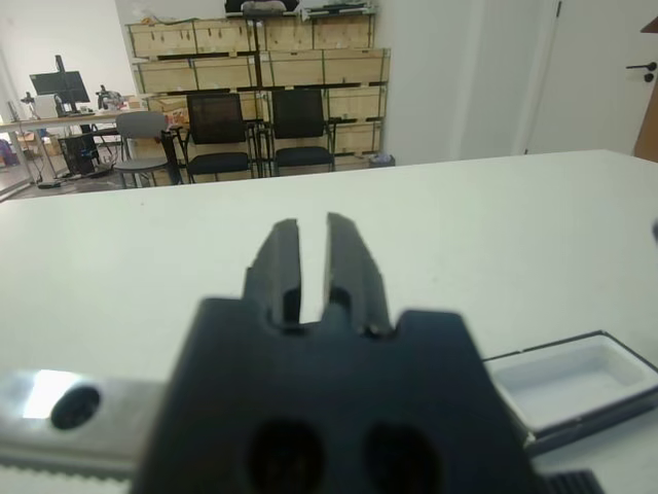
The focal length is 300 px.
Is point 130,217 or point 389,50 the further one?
point 389,50

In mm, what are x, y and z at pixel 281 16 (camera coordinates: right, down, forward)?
(-225, -1754, 2289)

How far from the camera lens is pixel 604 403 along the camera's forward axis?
15.3 cm

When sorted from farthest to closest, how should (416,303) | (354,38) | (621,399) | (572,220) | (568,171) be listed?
(354,38) → (568,171) → (572,220) → (416,303) → (621,399)

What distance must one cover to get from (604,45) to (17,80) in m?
4.840

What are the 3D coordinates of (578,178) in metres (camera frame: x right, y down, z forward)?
(0.491, -0.128, 0.550)

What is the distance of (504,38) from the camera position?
223.5 centimetres

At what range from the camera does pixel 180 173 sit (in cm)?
221.8

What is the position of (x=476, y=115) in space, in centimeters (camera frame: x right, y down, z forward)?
(135.7, -108.7, 248.1)

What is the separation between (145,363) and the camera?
8.65 inches

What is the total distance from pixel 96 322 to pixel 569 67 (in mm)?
3011

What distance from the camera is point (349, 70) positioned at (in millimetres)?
2368

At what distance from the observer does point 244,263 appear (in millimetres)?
336

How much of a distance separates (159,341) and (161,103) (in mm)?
2737

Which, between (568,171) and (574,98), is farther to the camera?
(574,98)

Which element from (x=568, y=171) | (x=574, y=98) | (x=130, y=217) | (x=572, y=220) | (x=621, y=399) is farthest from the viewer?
(x=574, y=98)

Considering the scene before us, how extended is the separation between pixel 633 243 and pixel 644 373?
0.848ft

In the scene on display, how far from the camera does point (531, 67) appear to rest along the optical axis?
2298mm

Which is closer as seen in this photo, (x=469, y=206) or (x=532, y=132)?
(x=469, y=206)

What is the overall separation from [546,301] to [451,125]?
2694 mm

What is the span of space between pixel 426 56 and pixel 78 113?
3073mm

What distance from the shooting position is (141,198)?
562mm

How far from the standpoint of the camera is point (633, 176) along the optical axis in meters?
0.554
